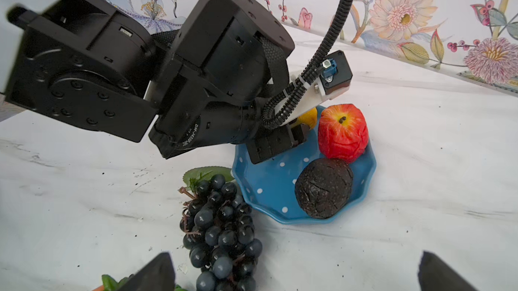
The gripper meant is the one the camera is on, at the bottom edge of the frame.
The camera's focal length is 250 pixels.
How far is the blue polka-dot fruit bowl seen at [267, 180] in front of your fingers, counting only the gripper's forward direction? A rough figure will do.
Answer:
~216 millimeters.
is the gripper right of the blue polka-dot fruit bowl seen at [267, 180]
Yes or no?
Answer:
Yes.
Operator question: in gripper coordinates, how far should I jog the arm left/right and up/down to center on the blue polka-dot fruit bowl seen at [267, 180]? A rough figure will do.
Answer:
Left by 40 millimeters / down by 123 millimeters.
